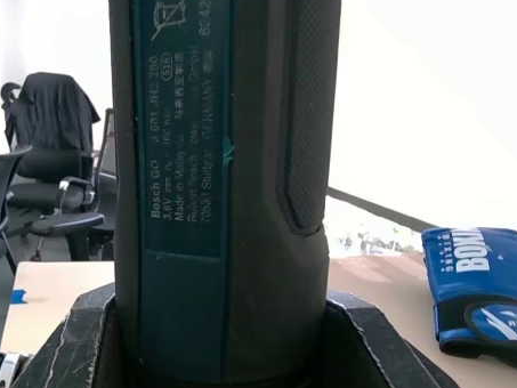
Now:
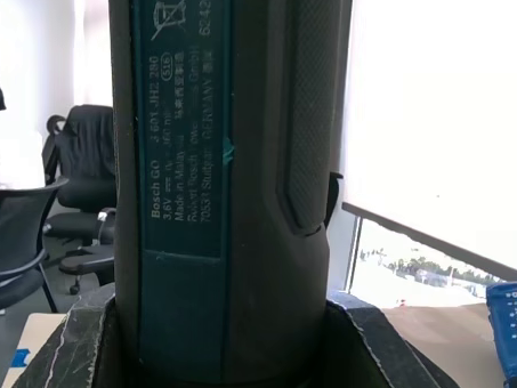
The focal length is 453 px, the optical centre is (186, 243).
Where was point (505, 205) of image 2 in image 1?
[440, 169]
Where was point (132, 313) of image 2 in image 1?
on the gripper
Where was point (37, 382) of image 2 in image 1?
on the gripper
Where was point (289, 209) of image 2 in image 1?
on the gripper
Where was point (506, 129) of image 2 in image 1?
[442, 100]
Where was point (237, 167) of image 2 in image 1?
on the gripper
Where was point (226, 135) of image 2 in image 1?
on the gripper
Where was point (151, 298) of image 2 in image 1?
on the gripper
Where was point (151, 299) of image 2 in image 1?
on the gripper
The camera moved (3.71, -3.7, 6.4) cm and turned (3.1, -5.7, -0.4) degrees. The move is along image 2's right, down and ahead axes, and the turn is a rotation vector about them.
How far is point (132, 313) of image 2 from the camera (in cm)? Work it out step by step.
Same point in image 1: it moves with the camera, so can't triangulate
Estimated depth ≈ 7.5 cm
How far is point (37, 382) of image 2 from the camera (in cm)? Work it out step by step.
Same point in image 1: it moves with the camera, so can't triangulate
Estimated depth ≈ 6.4 cm
